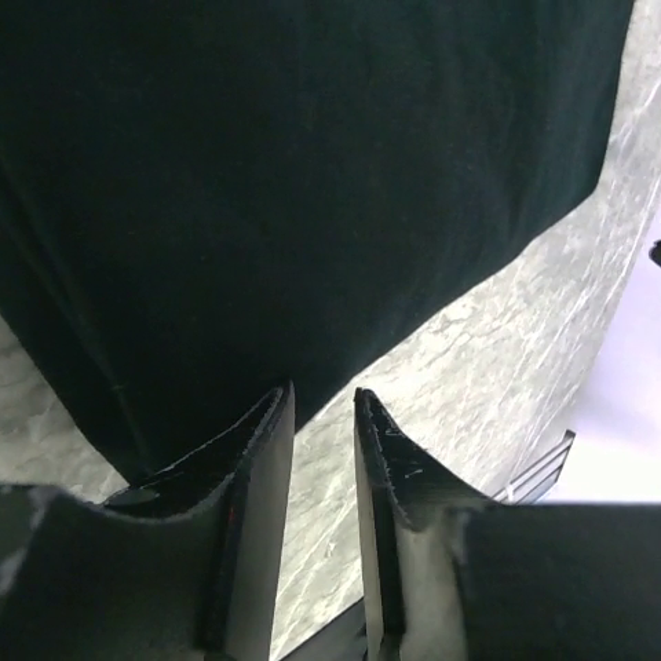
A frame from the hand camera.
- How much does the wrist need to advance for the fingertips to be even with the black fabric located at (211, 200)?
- 37 millimeters
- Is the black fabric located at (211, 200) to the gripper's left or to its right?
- left
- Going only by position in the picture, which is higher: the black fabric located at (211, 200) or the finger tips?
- the black fabric located at (211, 200)
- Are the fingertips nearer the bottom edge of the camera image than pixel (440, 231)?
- yes
